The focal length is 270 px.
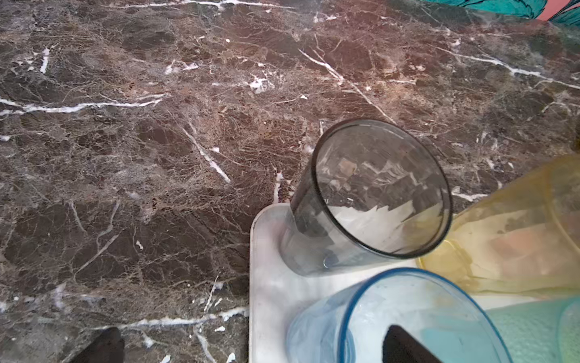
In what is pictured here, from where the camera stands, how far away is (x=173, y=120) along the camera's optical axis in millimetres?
308

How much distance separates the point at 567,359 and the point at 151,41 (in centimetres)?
47.0

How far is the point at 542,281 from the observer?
208 mm

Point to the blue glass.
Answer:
(365, 341)

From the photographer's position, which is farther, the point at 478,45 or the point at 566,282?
the point at 478,45

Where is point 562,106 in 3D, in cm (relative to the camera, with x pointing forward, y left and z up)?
(49.6, -42.0, 10.9)

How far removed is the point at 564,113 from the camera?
490mm

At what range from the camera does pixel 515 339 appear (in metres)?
0.204

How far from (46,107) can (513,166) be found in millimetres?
589

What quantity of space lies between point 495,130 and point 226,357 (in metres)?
0.451

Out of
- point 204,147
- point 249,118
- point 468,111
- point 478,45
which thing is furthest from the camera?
point 478,45

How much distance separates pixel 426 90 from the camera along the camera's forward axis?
0.439m

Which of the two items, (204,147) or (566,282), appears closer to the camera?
(566,282)

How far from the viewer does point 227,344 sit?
0.230 m

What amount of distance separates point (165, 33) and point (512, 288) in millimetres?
453

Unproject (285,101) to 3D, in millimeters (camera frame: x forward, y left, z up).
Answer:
(363, 9, 99)

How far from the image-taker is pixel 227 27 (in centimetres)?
39.7

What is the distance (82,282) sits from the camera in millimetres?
217
